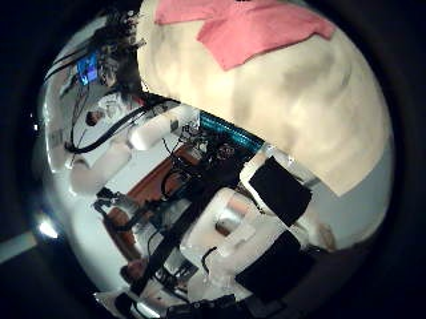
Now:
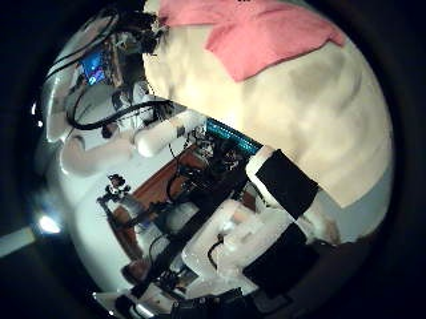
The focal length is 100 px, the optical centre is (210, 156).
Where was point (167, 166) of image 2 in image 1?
[162, 165]
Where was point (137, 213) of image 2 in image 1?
[134, 213]
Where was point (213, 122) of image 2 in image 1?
[206, 116]
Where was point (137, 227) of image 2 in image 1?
[136, 228]
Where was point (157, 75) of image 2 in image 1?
[150, 70]
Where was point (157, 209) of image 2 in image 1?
[152, 207]
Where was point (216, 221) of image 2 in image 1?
[209, 209]
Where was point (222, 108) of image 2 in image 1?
[214, 100]
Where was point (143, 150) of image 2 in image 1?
[136, 143]
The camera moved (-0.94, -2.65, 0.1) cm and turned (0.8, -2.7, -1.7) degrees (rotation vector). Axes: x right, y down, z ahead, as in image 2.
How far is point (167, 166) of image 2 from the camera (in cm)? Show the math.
Match in image 1: (162, 165)
Lens distortion: small
Without the rotation = (162, 165) rotated by (-0.8, 2.7, 1.7) degrees = (167, 165)
Shift in y = 165 - 166 = -1 px, too small to triangulate
Estimated depth ≈ 162.7 cm
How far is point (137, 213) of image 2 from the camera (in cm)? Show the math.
Match in image 1: (134, 213)
Lens distortion: too large to triangulate
Estimated depth ≈ 51.0 cm
